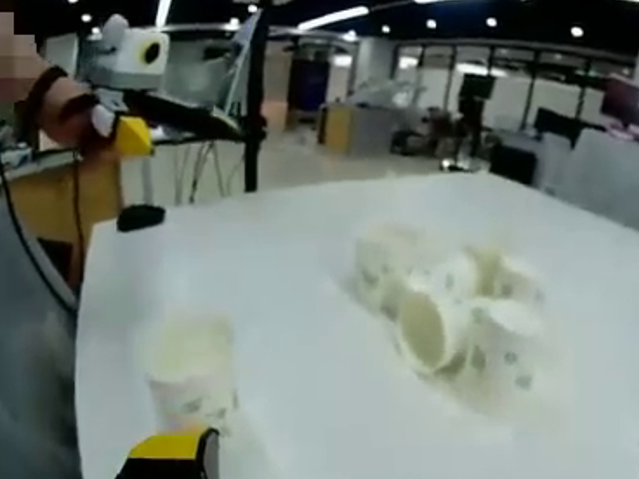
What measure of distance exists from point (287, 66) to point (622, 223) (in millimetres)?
6193

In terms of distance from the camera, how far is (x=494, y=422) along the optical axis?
0.783ft

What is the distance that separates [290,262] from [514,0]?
512.1 cm

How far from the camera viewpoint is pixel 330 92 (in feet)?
20.059

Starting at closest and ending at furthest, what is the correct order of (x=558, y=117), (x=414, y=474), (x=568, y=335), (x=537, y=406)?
(x=414, y=474) → (x=537, y=406) → (x=568, y=335) → (x=558, y=117)

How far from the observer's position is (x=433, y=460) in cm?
21.3

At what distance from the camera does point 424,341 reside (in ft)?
0.992

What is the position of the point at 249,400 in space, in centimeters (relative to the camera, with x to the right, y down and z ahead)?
(-6.3, 12.5, 27.4)

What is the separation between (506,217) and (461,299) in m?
0.512

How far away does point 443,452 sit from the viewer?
21.9 centimetres

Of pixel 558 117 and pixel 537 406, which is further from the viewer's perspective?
pixel 558 117

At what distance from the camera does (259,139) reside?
35.62 inches

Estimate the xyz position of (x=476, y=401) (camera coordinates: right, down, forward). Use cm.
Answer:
(12.4, 13.5, 26.1)

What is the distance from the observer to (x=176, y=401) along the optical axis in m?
0.193

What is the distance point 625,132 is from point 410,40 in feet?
14.488

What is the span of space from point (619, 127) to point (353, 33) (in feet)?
16.031

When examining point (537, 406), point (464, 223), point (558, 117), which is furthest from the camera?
point (558, 117)

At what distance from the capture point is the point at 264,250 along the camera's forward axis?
1.758 ft

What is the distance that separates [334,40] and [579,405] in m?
6.628

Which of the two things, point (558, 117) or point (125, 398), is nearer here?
point (125, 398)

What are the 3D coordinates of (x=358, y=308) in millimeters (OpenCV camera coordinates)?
(42, 75, 400)

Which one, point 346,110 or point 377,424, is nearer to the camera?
point 377,424

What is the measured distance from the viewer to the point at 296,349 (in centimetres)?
33.5
